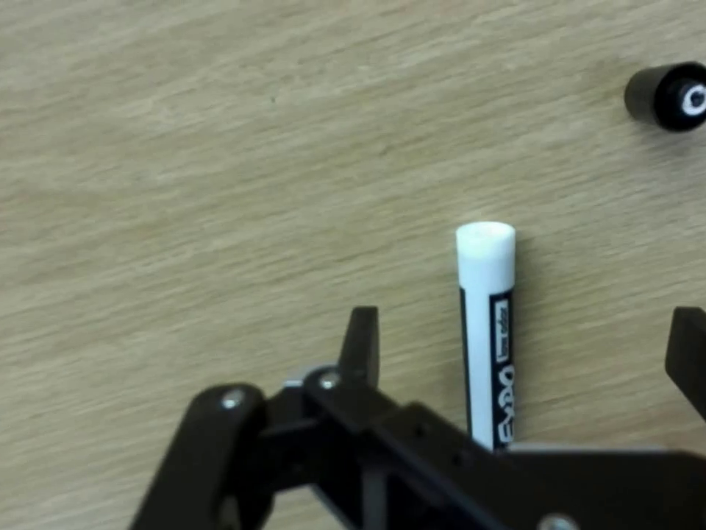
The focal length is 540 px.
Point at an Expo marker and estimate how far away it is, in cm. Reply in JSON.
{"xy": [486, 332], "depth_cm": 17.3}
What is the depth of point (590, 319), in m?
0.192
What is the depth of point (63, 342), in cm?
18.8
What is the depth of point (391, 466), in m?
0.089
